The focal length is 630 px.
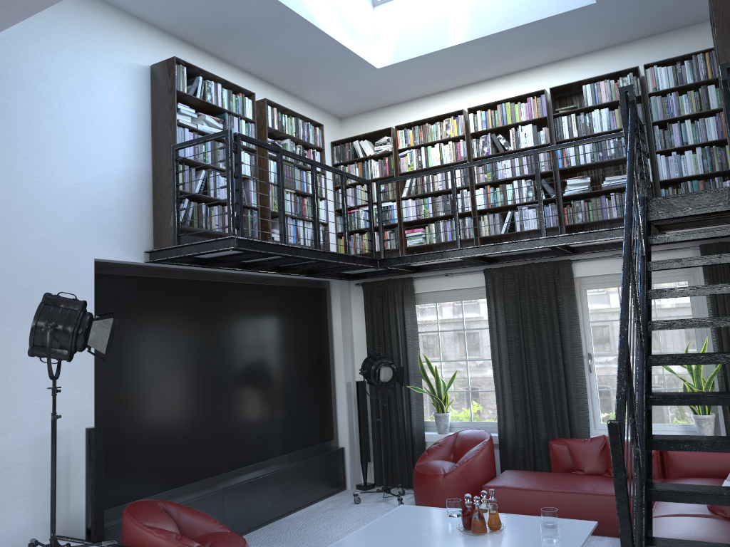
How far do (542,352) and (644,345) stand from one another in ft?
10.8

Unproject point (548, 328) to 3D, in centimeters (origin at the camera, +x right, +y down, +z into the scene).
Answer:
(188, 83, 648)

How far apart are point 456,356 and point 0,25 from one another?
17.5 ft

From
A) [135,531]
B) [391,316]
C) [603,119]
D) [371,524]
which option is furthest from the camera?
[391,316]

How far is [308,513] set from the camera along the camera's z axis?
20.9 feet

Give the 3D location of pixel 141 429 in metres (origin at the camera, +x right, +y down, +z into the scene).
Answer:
(-1.78, 1.44, 5.04)

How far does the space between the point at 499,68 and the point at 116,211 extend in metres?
4.26

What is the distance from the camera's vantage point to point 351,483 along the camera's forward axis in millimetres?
7323

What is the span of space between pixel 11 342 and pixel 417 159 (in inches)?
180

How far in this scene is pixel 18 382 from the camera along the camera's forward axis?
4113 millimetres

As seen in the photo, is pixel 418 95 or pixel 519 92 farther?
pixel 418 95

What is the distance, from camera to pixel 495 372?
22.1ft

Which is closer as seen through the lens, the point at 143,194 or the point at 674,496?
the point at 674,496

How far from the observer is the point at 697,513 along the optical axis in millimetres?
4336

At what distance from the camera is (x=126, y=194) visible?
505 centimetres

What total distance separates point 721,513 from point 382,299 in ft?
13.4

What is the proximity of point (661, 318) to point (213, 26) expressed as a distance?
504 cm

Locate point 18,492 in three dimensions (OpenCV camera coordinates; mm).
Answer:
(-2211, 1559, 4028)

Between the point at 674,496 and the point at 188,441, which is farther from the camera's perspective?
the point at 188,441

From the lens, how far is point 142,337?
516 cm

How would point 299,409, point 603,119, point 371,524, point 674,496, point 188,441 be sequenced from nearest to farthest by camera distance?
point 674,496, point 371,524, point 188,441, point 603,119, point 299,409

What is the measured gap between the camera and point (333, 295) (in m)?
7.65

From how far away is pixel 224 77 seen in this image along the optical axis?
6259 millimetres
